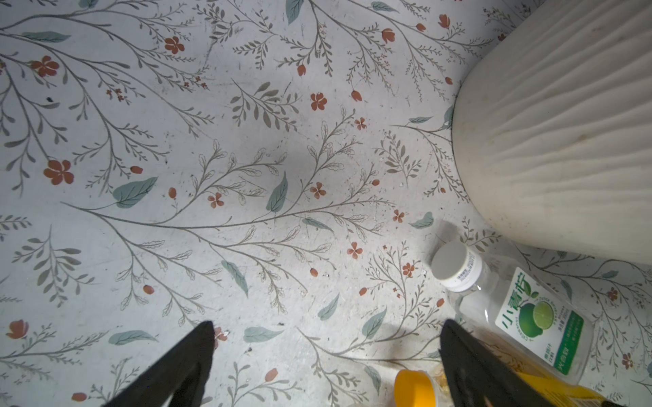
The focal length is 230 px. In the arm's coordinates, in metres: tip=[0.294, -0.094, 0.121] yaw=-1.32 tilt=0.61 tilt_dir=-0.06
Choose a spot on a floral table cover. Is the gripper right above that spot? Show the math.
Floral table cover: pixel (247, 158)
Spot straight below the gripper: (297, 281)
Gap right in the picture ≈ -0.045 m
Gap up in the picture ≈ 0.098 m
Picture right, in the arm's axes = (cos(yaw), sin(yaw)) = (cos(-1.32), sin(-1.32)) = (0.248, -0.969)
Picture up, in the arm's axes = (-sin(yaw), cos(yaw)) = (0.969, 0.248)
Move = gap right × picture right + gap up × picture up = -0.045 × (0.248, -0.969) + 0.098 × (0.969, 0.248) = (0.084, 0.068) m
Target = tip + move = (0.294, -0.094) + (0.084, 0.068) = (0.378, -0.026) m
Distance to move = √(0.084² + 0.068²) = 0.108 m
Lined up (within 0.02 m)? 0.108 ≥ 0.02, so no
